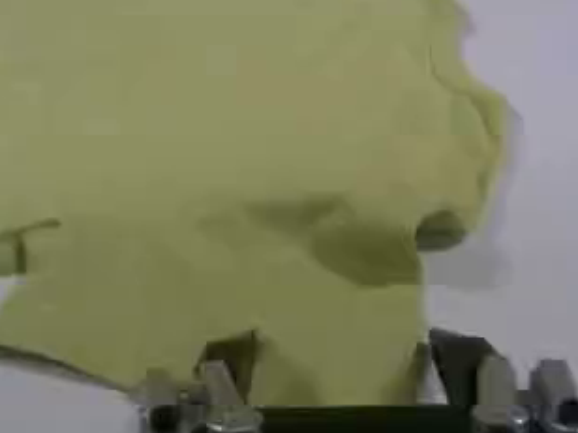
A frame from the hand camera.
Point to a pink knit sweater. no pink knit sweater visible
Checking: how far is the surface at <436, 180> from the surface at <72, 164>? 18.1 centimetres
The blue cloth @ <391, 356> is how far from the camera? no blue cloth in this image
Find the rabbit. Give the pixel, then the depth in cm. not in frame
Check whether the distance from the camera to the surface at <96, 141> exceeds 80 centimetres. no
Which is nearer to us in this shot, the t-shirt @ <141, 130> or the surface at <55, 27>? the t-shirt @ <141, 130>
